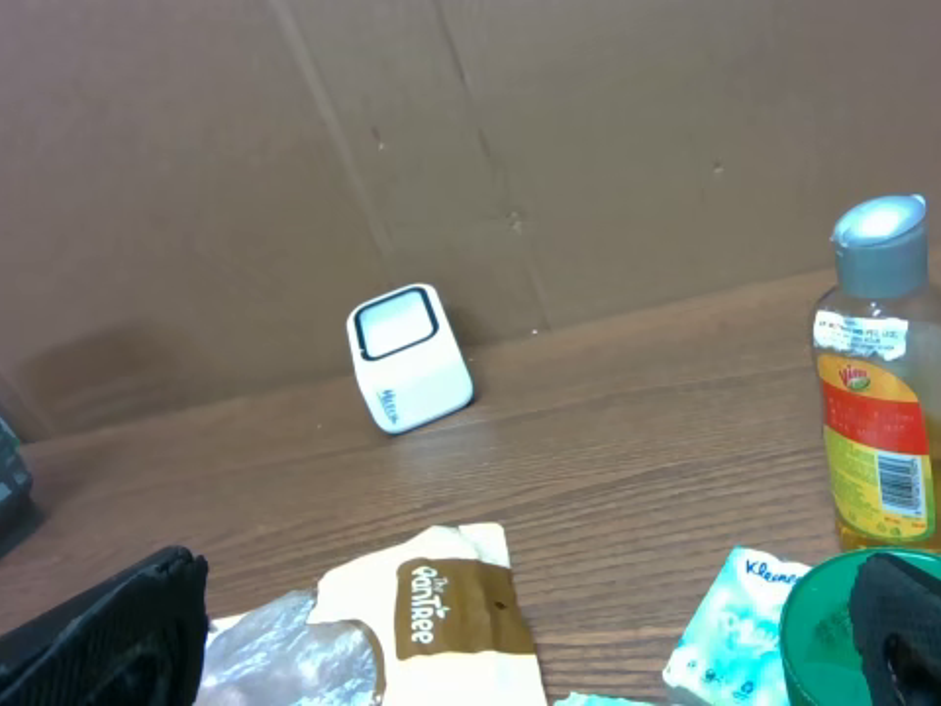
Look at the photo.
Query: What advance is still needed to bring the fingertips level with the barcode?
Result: 139 millimetres
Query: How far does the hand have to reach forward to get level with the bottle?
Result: 137 millimetres
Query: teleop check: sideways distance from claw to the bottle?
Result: right 135 millimetres
